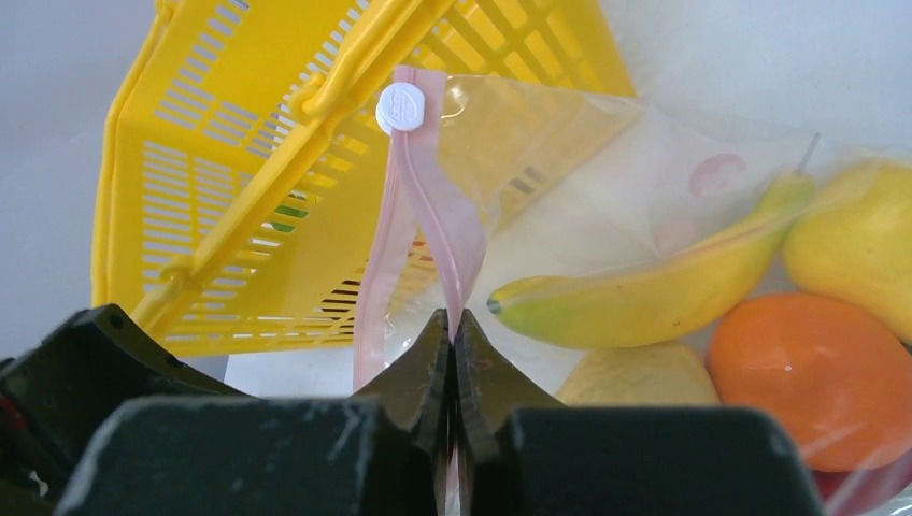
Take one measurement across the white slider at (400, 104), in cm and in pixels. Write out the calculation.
Actual size ≈ 1.5 cm
Edges: (400, 82), (400, 130)
Size in pixels = 130 − 82 = 48 px
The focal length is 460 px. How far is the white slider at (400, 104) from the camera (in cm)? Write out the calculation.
Distance = focal length × actual size ÷ size in pixels = 460 × 1.5 ÷ 48 = 14.4 cm
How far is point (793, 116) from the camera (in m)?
0.30
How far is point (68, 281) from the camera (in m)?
0.62
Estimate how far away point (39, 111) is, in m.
0.59
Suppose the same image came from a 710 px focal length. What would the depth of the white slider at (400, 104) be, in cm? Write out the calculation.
Distance = focal length × actual size ÷ size in pixels = 710 × 1.5 ÷ 48 = 22.2 cm
